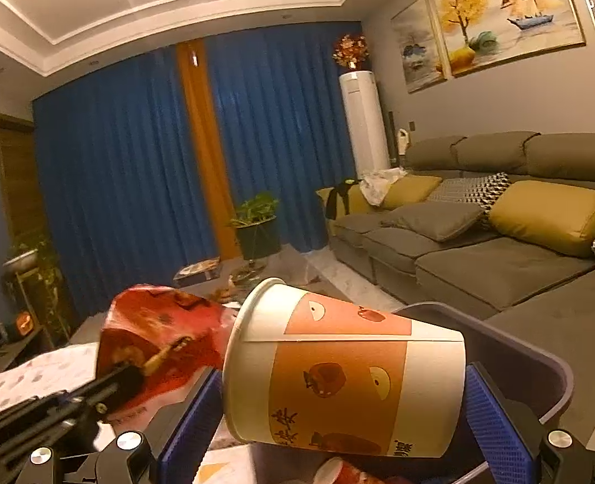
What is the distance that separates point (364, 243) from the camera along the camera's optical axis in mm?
2124

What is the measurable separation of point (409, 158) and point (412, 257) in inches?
61.04

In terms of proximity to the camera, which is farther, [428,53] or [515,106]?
[428,53]

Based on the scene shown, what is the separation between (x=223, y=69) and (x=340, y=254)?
2162mm

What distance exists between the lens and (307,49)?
3.214m

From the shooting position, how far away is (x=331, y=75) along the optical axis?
3.306 meters

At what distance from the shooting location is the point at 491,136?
1.852 m

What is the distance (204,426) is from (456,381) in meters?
0.083

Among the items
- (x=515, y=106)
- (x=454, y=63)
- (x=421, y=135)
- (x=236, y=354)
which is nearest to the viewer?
(x=236, y=354)

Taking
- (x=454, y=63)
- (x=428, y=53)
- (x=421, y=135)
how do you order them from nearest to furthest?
(x=454, y=63), (x=428, y=53), (x=421, y=135)

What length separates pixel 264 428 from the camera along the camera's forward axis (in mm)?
105

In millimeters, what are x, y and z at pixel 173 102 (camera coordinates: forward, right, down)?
(3034, -1241, -1381)

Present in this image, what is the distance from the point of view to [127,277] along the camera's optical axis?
3141 mm

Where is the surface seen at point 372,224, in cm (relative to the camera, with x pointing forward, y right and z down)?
(223.8, 49.1, -11.9)

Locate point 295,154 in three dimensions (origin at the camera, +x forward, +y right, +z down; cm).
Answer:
(335.6, -2.9, -86.4)

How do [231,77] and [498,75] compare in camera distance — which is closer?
[498,75]

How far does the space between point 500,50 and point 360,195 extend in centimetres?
159.0

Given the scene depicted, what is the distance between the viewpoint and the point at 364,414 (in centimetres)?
10.0

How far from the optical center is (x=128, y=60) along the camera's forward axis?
2.862 metres

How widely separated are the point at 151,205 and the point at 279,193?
1264 millimetres

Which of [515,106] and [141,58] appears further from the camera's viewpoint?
[141,58]

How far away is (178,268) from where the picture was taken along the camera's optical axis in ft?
10.651

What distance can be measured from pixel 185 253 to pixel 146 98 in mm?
1610
